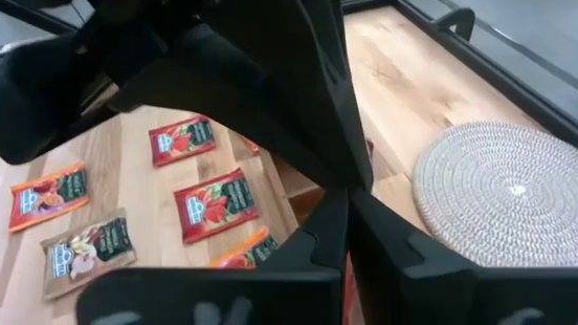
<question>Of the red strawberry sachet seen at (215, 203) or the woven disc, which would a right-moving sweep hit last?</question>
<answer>The woven disc</answer>
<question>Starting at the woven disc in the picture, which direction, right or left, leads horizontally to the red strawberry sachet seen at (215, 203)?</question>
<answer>Left</answer>
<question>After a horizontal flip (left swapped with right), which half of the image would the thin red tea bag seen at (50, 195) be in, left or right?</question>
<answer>Right</answer>
